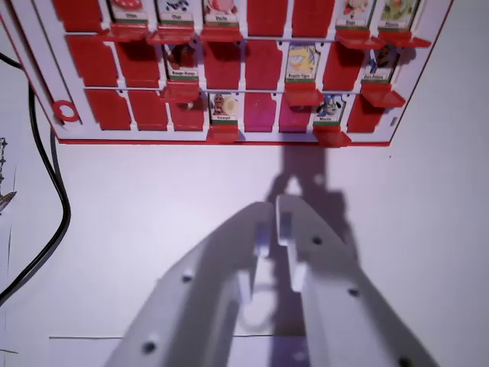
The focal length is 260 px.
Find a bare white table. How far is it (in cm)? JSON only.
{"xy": [153, 199], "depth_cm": 25.0}
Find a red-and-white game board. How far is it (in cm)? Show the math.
Location: (230, 69)
Edge pixels: (27, 73), (421, 73)
Apparent span = 421 − 27 = 394 px
Physical span ≈ 31.2 cm
Depth = focal length × physical span / apparent span = 260 × 31.2 / 394 = 20.6 cm
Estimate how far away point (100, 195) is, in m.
0.247
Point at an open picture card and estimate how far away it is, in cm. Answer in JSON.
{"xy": [222, 108], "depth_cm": 23.5}
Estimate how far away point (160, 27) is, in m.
0.190
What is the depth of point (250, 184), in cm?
25.6
